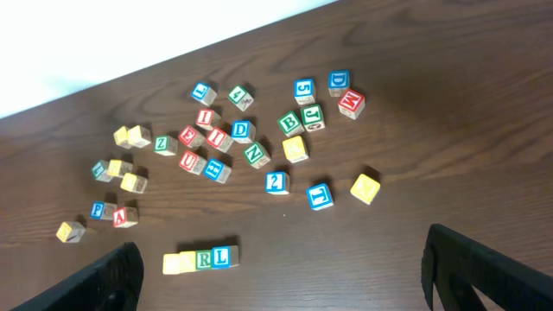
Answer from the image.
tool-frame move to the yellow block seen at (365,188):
right 0.124 m; down 0.130 m; forward 0.257 m
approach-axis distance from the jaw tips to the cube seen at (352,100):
0.347 m
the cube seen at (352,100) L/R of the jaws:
right
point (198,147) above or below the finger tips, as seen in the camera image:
above
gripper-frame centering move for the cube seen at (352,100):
right 0.115 m; down 0.031 m
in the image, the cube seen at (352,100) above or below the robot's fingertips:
above
